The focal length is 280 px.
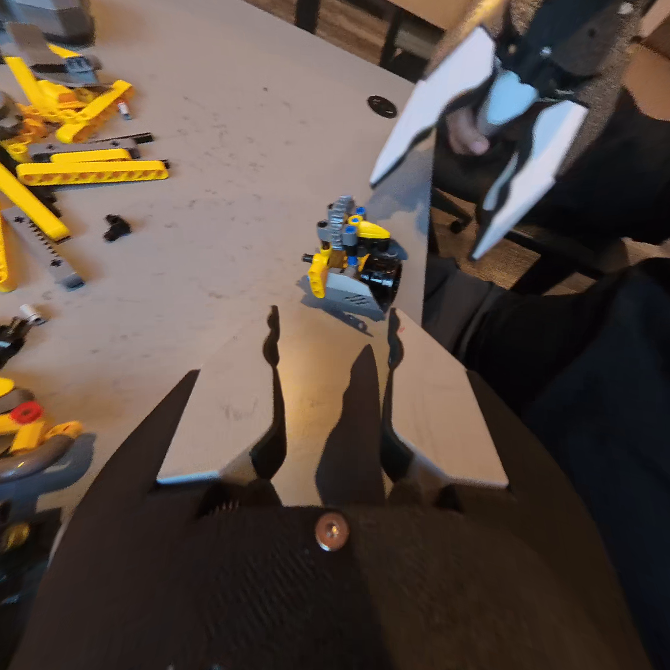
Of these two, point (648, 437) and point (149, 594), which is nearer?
point (149, 594)

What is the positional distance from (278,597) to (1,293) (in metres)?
0.191

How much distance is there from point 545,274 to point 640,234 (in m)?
0.123

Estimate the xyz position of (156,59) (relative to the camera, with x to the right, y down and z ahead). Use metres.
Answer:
(-0.146, -0.225, 0.229)

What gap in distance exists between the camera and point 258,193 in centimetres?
20.7

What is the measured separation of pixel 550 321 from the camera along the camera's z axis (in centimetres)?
23.9

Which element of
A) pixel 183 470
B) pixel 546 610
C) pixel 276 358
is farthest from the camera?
pixel 276 358

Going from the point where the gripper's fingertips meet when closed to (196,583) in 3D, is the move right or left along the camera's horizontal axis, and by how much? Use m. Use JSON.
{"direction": "left", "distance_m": 0.021}

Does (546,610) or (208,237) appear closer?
(546,610)

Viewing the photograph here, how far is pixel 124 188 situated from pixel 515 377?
311 mm

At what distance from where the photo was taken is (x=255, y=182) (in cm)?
21.0

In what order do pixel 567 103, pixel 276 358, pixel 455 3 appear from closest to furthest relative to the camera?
1. pixel 276 358
2. pixel 567 103
3. pixel 455 3

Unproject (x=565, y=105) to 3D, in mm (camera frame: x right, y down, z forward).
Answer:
(137, -137, 167)

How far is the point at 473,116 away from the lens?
0.678 feet

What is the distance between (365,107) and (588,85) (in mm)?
191

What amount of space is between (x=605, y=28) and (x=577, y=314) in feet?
0.568

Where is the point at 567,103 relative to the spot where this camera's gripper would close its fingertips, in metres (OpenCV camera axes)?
(0.138, -0.122, 0.015)

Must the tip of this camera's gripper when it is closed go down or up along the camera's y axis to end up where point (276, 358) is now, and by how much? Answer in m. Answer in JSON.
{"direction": "down", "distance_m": 0.024}

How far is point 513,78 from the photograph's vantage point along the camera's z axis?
0.585 ft

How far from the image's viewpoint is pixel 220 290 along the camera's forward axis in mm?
170

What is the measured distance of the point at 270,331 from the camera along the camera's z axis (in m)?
0.110

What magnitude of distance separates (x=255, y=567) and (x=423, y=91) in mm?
237

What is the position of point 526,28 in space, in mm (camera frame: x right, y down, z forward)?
(109, -174, 160)

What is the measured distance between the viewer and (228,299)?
16.9cm

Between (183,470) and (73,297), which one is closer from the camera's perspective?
(183,470)

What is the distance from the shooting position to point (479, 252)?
0.189 meters

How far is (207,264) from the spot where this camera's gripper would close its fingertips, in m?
0.086
